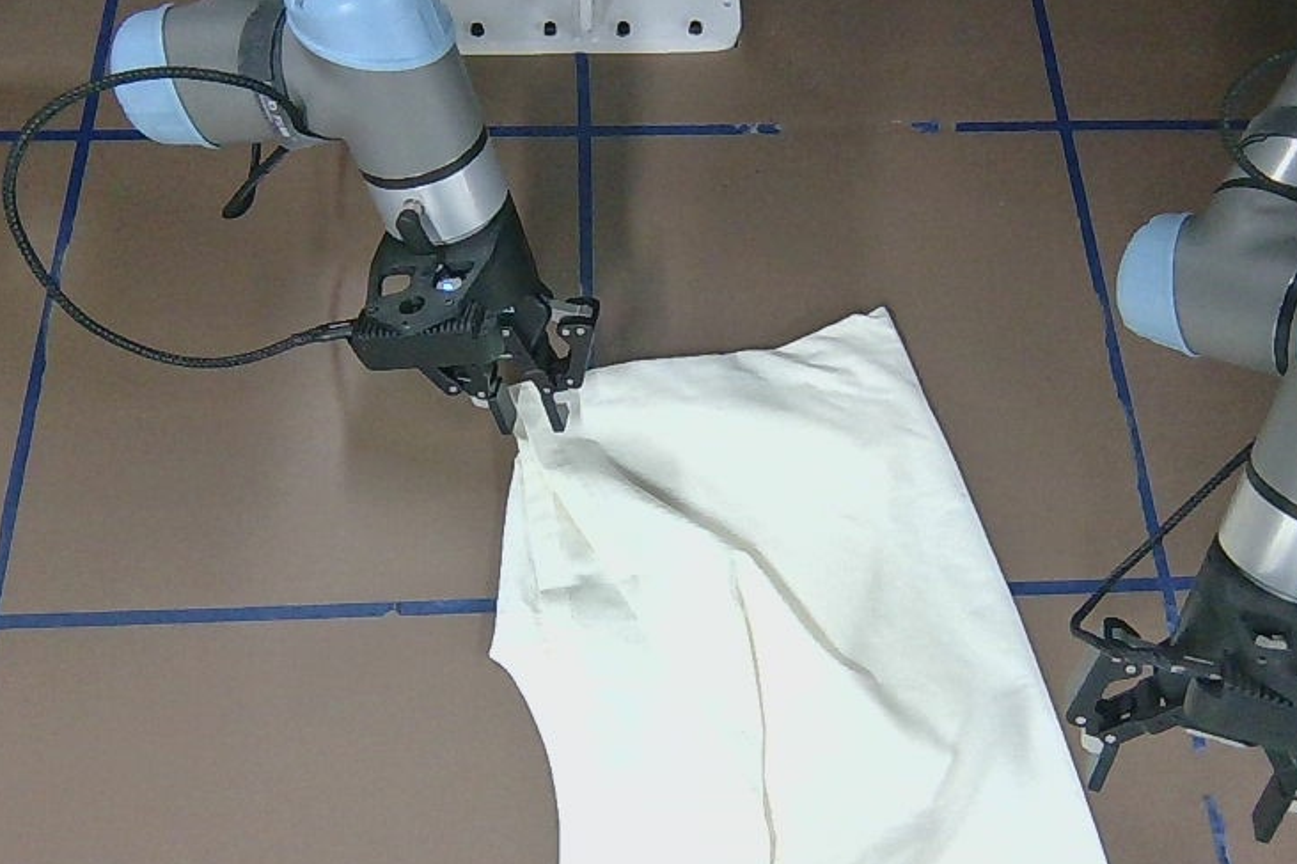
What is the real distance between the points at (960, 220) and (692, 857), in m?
0.530
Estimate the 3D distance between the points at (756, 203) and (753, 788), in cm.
45.5
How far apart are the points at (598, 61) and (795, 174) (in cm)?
19.4
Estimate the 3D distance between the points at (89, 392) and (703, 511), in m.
0.449
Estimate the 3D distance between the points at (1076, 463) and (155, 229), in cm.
71.4
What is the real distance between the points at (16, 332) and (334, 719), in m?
0.383
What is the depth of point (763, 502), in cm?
85.4
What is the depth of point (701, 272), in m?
0.950
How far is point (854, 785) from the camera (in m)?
0.785
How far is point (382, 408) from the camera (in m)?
0.886
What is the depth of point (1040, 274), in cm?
96.3
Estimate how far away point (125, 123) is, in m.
0.978
